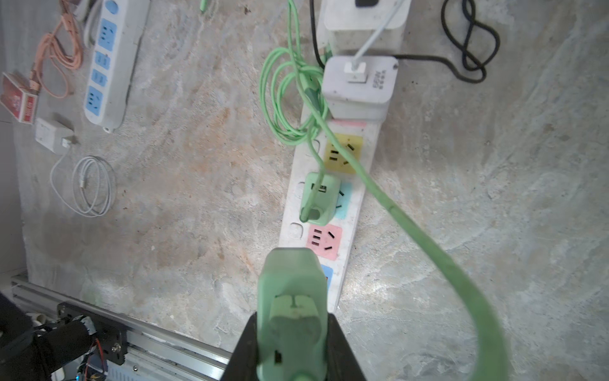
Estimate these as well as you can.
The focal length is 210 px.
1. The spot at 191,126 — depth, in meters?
Around 0.312 meters.
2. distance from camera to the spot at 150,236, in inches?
Around 14.2 inches.
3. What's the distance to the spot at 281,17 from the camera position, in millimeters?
Around 254 millimeters.
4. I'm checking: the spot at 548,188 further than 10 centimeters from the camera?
Yep.
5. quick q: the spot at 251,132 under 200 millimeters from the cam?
Nope.
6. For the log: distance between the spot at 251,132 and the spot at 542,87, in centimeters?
Around 28.5 centimeters.
